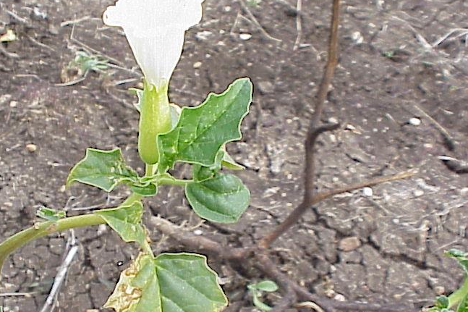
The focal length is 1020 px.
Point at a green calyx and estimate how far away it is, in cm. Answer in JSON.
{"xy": [152, 120], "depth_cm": 41.3}
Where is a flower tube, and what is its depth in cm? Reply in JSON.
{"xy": [156, 45], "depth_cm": 40.2}
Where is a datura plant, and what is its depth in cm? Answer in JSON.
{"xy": [166, 144], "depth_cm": 40.3}
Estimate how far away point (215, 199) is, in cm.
40.5
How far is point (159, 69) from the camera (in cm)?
40.7
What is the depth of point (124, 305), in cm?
40.2
